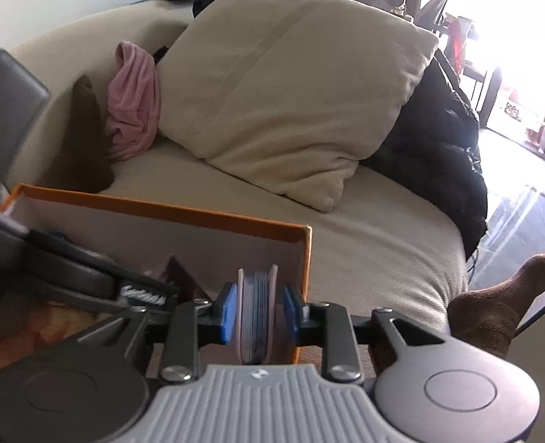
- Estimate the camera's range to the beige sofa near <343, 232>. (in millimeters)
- Around 340 millimetres.
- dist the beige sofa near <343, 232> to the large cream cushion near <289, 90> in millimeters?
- It's about 201 millimetres.
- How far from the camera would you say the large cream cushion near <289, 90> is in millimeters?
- Somewhere near 363 millimetres.
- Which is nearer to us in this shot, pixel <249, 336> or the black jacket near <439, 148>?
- Going with pixel <249, 336>.
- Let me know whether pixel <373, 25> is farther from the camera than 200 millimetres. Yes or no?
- Yes.
